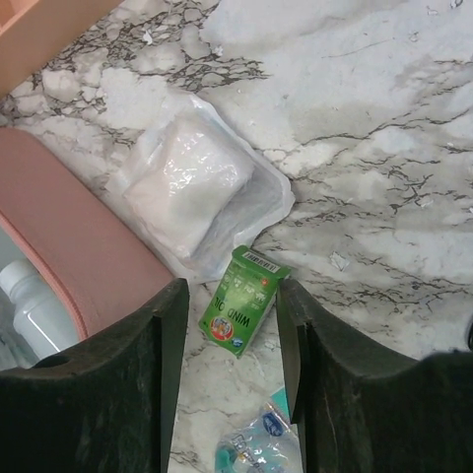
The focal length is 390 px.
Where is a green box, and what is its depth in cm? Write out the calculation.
Pixel: (243, 310)
Opposite edges: (217, 344), (265, 255)
Size in the image = √((265 - 217)² + (344 - 255)²) = 101 px
Actual size ≈ 6.0 cm
Distance = focal length × actual size / size in the image = 390 × 6.0 / 101 = 23.2 cm
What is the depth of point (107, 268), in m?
0.222
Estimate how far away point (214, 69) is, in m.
0.241
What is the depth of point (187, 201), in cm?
22.7
